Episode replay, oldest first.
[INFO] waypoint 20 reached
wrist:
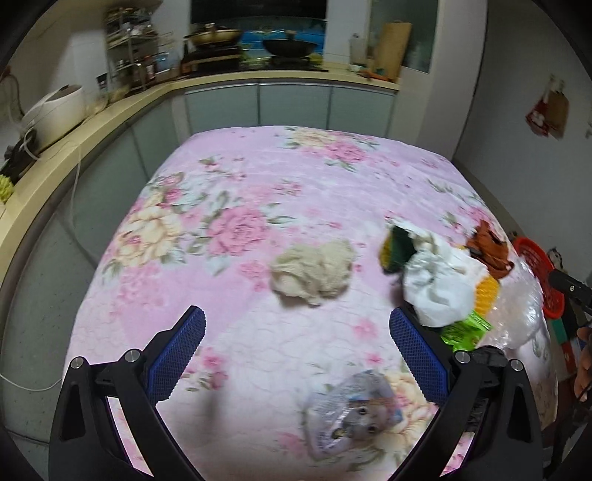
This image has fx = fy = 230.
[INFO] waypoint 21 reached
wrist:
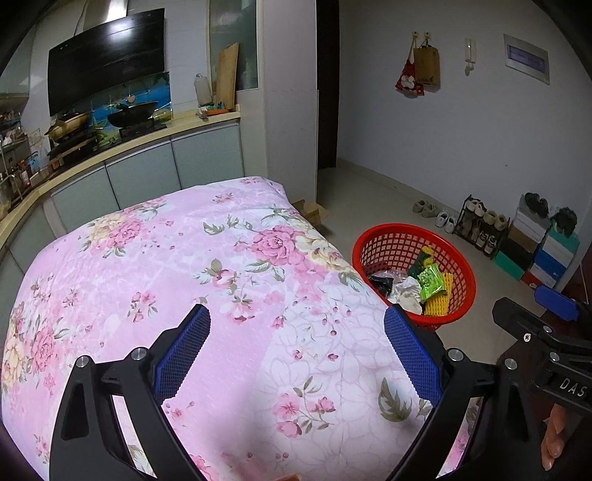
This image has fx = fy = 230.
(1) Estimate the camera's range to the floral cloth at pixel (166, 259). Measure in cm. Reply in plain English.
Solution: It's roughly 29.5 cm from the lens.
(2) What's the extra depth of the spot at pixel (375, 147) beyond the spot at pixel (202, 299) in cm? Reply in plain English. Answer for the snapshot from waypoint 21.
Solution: About 178.2 cm further away.
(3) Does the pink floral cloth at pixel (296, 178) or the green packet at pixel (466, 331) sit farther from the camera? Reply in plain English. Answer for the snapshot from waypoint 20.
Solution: That would be the pink floral cloth.
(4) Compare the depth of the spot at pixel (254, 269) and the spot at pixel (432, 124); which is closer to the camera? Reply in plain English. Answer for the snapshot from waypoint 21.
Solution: The spot at pixel (254, 269).
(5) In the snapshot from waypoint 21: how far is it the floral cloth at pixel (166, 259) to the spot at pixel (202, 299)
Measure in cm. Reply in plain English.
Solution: I'd say 10.5 cm.
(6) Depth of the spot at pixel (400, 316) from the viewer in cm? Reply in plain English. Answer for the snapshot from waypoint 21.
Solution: I'd say 9.4 cm.
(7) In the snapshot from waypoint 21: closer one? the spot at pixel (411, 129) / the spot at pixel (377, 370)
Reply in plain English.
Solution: The closer one is the spot at pixel (377, 370).
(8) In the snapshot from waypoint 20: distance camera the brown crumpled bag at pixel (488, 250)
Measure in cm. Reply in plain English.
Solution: Approximately 21.7 cm.
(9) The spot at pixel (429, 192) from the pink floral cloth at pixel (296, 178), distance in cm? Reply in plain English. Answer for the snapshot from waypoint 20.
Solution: Roughly 23.7 cm.
